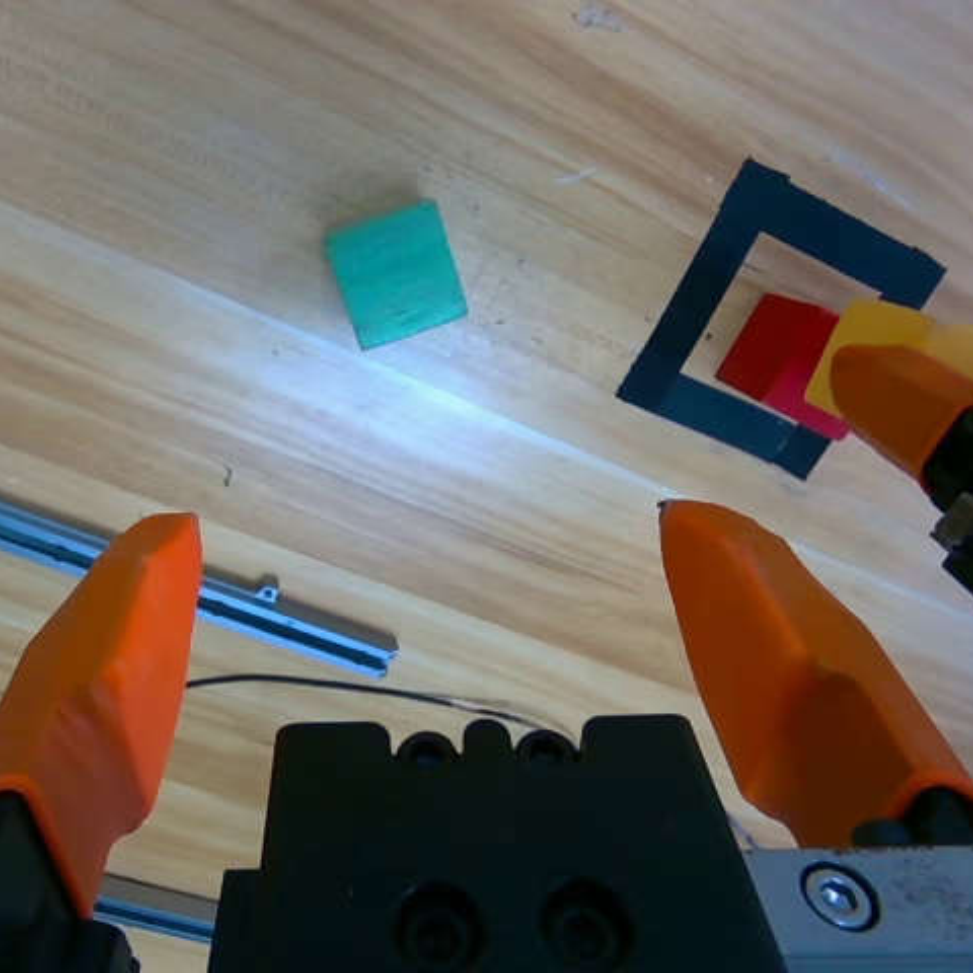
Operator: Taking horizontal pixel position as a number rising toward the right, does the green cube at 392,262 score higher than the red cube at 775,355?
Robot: No
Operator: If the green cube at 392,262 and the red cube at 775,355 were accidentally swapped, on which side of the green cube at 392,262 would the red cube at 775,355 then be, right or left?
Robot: Left
